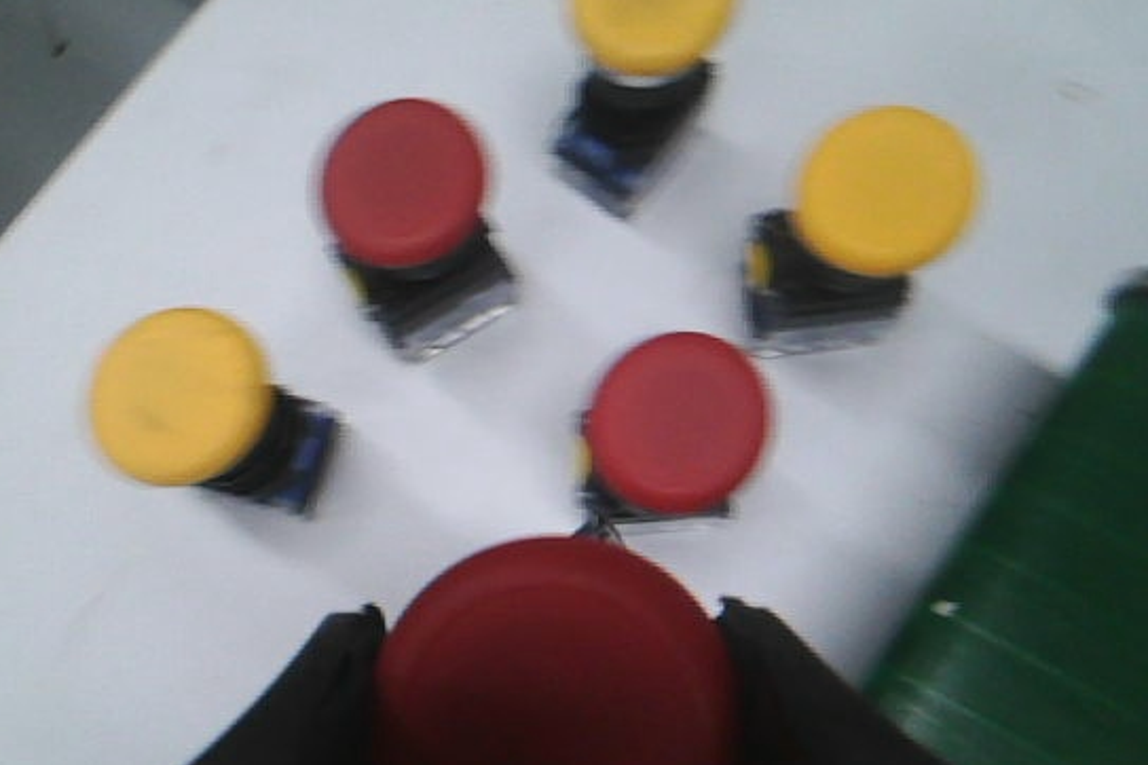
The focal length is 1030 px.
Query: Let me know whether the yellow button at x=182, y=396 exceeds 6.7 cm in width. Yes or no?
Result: No
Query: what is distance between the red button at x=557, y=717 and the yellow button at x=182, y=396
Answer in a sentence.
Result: The yellow button at x=182, y=396 lies at a distance from the red button at x=557, y=717 of about 14.2 cm.
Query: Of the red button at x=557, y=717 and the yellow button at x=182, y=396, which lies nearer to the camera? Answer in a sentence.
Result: Of the red button at x=557, y=717 and the yellow button at x=182, y=396, the shallower in depth is the red button.
